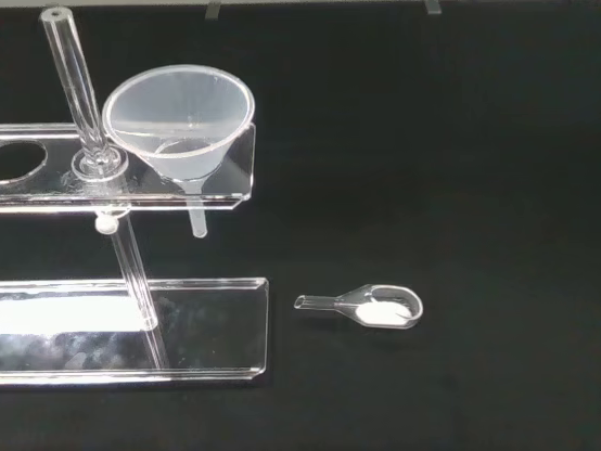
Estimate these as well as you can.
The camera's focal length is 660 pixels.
- Which has the larger depth value, pixel <397, 196> or pixel <229, 39>?
- pixel <229, 39>
- Which has the larger depth value, pixel <395, 106> or pixel <325, 284>?
- pixel <395, 106>
- Which has the larger depth value, pixel <350, 196> or pixel <296, 44>?
- pixel <296, 44>
- Work out how far pixel <447, 306> is from the camera's viewpoint.
- around 0.568 meters
- Kindly provide the distance between pixel <229, 39> and pixel <447, 306>.
- around 0.491 meters
- Give me the direct distance from pixel <397, 196> to pixel <350, 196>.
- around 0.047 meters
